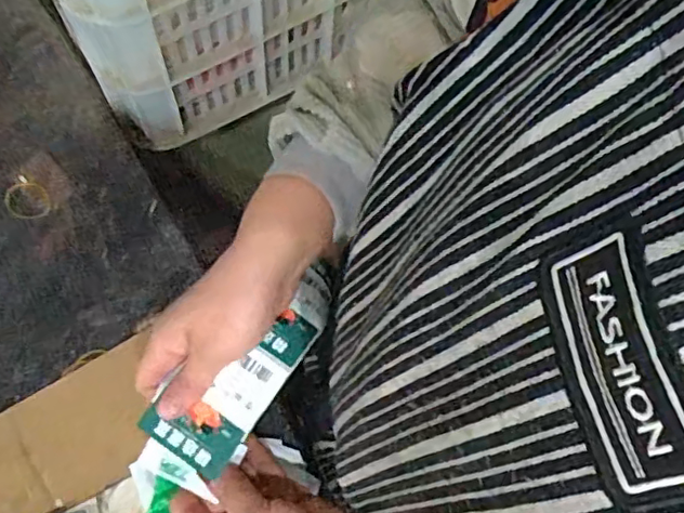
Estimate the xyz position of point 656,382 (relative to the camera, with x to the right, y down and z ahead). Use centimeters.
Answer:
(8.2, 3.3, 16.4)

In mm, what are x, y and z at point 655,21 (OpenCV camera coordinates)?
(89, -67, 179)

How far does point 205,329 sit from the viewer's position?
1.199 feet

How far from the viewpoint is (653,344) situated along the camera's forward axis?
0.165m

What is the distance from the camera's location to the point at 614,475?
0.173 metres

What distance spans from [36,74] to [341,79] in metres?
0.388

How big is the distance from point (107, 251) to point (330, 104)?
273 millimetres

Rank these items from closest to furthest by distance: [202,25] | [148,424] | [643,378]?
1. [643,378]
2. [148,424]
3. [202,25]

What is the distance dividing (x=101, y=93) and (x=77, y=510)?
0.399 metres

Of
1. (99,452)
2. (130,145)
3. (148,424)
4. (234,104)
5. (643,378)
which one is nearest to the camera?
(643,378)

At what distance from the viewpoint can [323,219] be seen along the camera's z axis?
38.7 centimetres

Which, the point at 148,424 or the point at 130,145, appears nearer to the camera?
the point at 148,424

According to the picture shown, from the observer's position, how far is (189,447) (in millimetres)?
387

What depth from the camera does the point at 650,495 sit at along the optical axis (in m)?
0.166

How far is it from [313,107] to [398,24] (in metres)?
0.074

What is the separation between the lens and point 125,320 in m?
0.526

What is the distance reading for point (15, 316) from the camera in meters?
0.526

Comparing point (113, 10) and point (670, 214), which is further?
point (113, 10)

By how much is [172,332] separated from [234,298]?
0.044 m

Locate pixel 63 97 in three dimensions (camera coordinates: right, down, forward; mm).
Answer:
(-276, -157, 626)

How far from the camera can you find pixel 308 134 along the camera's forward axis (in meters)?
0.373

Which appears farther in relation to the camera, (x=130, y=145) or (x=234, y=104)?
(x=234, y=104)

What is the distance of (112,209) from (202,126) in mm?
164
